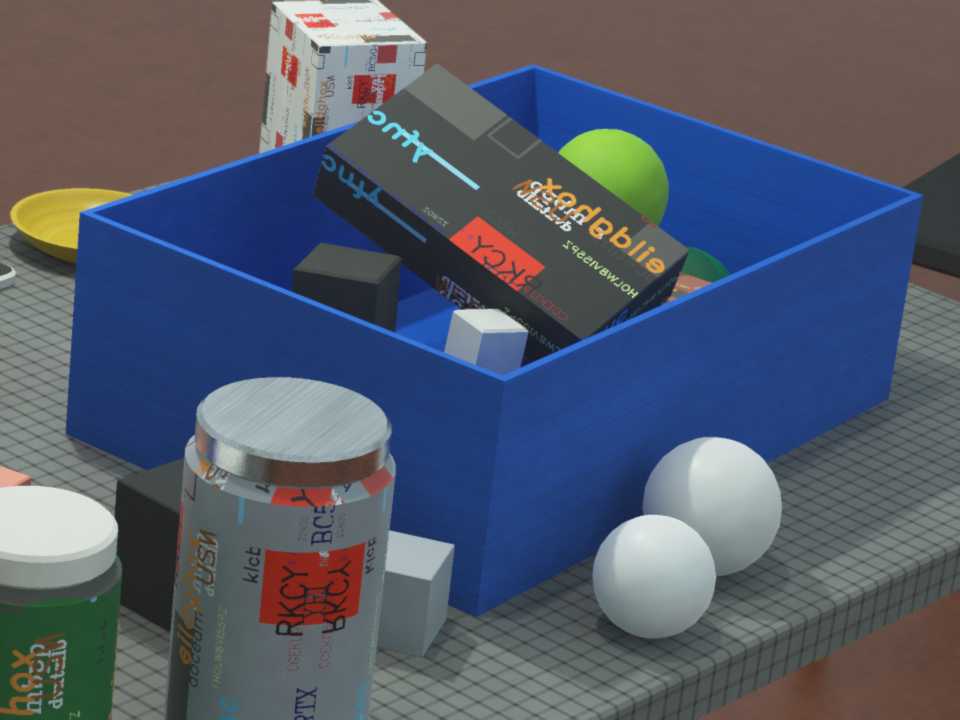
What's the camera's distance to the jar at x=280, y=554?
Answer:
Depth: 4 feet.
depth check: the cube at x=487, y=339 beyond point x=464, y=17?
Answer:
No.
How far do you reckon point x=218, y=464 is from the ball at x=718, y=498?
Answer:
Around 1 foot.
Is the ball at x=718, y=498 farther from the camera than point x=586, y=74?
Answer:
No.
